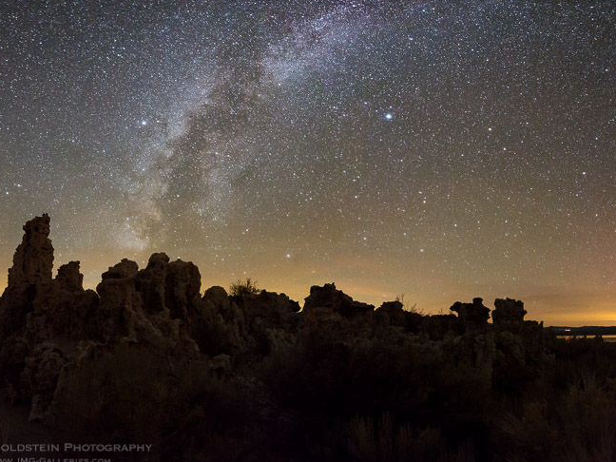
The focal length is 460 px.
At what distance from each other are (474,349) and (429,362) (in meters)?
2.75

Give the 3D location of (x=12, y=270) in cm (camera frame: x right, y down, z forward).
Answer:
(-881, 119, 1321)

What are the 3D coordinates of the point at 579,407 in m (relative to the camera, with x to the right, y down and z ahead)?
(3.54, 2.31, 6.19)

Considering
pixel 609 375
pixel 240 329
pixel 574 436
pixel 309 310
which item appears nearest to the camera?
pixel 574 436

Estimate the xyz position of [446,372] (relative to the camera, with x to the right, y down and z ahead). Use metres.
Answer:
(2.44, 2.51, 8.26)

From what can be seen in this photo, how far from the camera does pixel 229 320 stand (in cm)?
1572

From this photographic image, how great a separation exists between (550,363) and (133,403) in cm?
1043

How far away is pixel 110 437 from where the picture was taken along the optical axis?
569 cm

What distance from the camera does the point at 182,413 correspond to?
6.56 m

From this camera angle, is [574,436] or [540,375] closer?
[574,436]

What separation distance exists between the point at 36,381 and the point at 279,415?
19.1 ft

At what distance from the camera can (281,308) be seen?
1843cm

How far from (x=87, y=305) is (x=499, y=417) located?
9.80 meters

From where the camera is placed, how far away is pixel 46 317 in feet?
37.7

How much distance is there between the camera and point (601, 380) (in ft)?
32.1

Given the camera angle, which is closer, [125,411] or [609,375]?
[125,411]

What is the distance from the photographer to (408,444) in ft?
20.5

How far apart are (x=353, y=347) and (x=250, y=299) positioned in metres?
11.1

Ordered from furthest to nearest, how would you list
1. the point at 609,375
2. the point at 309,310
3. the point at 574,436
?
the point at 309,310
the point at 609,375
the point at 574,436

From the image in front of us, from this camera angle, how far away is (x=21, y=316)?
1258 centimetres

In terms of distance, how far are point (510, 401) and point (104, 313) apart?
30.7 ft

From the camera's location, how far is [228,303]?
54.0 ft

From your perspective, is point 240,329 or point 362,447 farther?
point 240,329
